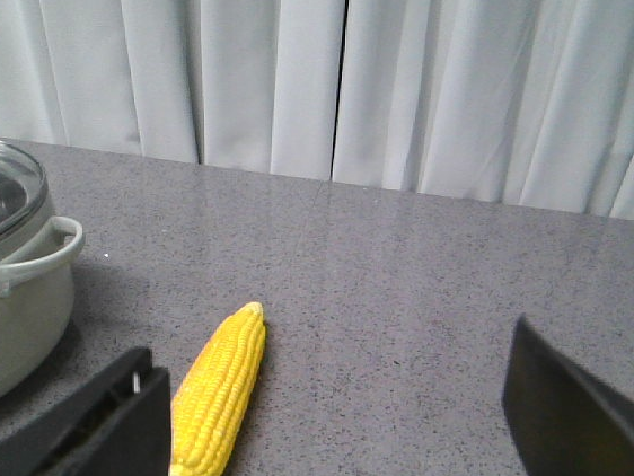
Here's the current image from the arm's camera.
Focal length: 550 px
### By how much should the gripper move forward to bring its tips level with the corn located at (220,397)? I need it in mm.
214

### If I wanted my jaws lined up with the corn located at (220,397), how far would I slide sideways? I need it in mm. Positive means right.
-74

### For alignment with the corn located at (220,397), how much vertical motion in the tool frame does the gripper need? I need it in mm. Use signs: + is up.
-167

